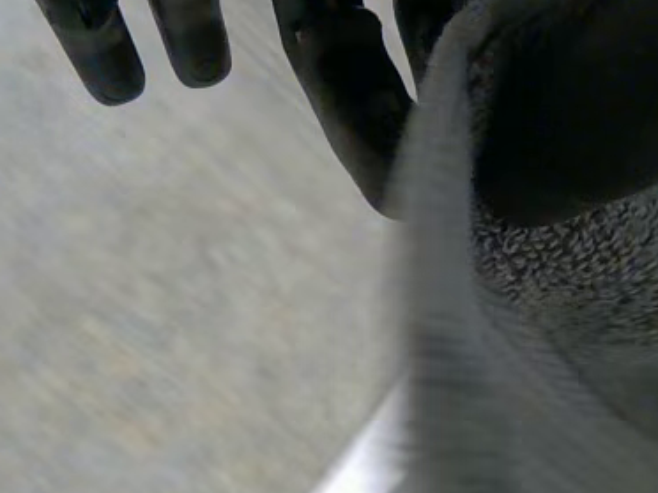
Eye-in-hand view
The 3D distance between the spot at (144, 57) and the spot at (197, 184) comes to 11.4 cm.
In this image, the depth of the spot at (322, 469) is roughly 58.8 cm.
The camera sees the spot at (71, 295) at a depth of 57.1 cm.
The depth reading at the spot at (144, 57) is 60.5 cm.
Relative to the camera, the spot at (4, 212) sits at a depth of 56.9 cm.
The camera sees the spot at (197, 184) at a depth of 60.0 cm.
